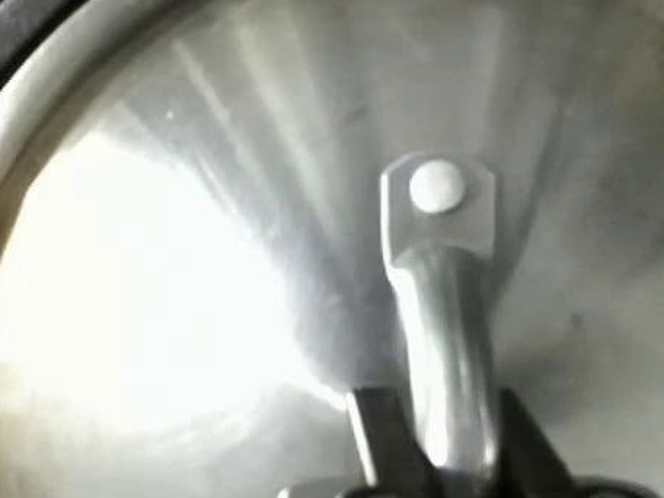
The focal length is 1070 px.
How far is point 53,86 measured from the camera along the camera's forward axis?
0.181 m

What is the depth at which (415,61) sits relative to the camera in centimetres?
18.1

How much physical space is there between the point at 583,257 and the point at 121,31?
0.280ft

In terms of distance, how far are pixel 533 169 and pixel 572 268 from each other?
0.017 metres

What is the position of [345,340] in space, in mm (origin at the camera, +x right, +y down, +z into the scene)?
(2, 15, 177)

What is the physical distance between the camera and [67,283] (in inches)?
7.21

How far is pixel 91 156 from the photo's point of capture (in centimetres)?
18.4

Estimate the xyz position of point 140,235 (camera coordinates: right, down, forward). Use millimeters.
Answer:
(-33, -2, 182)

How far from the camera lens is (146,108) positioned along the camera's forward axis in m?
0.183

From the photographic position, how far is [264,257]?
7.06 inches

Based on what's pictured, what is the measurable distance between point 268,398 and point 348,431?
0.015 meters

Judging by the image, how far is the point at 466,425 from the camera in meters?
0.151

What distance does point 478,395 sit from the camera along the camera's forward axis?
0.155m

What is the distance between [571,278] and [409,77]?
0.042 metres

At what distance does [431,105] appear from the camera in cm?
18.0

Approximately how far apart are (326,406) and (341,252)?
0.084 ft

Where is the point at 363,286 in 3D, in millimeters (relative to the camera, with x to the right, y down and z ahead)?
(5, 6, 177)

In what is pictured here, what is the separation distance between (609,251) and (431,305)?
34 millimetres
